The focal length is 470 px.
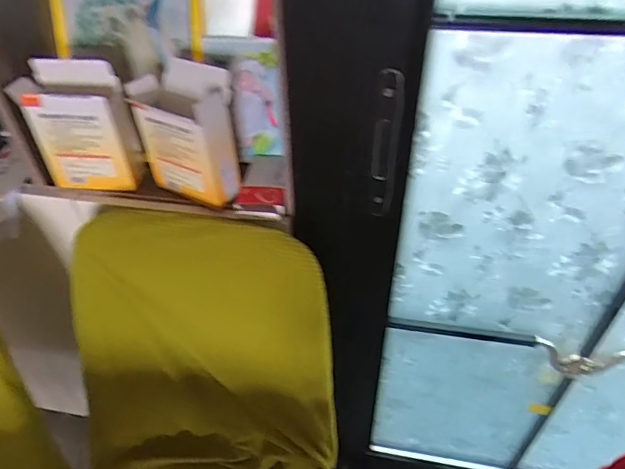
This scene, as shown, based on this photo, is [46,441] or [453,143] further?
[46,441]

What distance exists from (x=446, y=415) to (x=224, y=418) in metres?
0.565

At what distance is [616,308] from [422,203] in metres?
0.381

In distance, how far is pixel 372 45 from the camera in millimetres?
547

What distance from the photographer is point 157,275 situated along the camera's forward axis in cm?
67.8

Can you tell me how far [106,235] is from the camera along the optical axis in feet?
2.172

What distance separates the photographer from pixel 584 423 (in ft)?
3.332

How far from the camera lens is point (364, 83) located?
55.3cm

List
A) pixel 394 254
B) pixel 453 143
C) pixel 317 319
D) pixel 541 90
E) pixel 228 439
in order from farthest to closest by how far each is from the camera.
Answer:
pixel 228 439
pixel 394 254
pixel 317 319
pixel 453 143
pixel 541 90

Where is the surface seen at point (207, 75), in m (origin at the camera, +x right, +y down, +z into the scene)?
(-0.141, -0.212, 0.620)

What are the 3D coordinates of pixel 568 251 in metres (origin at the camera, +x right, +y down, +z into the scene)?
(0.388, 0.025, 0.705)

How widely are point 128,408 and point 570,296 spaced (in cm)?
78.1

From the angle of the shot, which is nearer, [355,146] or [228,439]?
[355,146]

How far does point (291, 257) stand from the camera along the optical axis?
63.9 centimetres

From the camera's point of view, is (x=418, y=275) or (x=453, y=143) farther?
(x=418, y=275)

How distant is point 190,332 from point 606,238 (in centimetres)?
63.2

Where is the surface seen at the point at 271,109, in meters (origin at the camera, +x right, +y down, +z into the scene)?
(-0.063, -0.191, 0.712)

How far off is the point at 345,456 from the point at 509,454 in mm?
426

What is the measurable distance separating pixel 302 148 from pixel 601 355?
2.191 ft

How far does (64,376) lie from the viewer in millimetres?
1207

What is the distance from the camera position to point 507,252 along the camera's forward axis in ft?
2.388

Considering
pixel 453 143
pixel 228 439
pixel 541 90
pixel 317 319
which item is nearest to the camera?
pixel 541 90

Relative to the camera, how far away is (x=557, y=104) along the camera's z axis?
0.554 m
